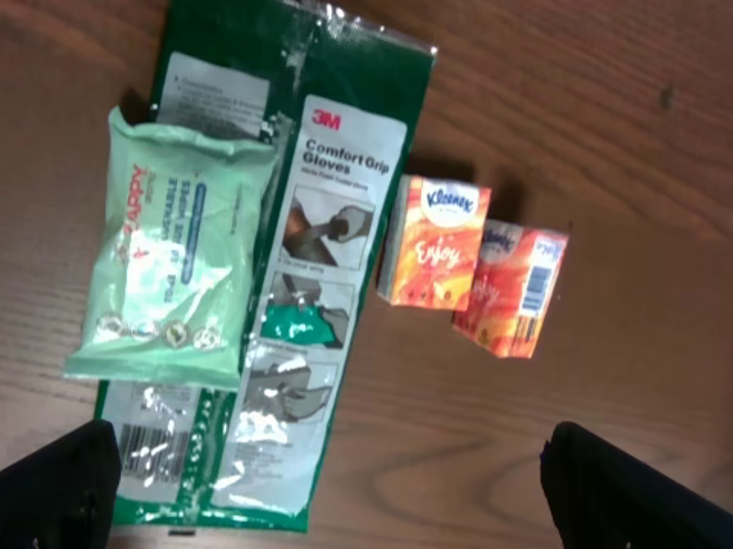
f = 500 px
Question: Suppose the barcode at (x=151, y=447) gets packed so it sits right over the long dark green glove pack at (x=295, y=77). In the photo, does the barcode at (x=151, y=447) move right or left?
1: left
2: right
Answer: 2

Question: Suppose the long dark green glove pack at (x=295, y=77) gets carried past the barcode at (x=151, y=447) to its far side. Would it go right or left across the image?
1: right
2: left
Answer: 2

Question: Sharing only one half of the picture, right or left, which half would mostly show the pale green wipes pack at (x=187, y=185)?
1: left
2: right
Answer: 1

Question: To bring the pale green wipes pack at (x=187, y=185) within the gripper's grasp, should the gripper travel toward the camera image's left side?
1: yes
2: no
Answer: 1

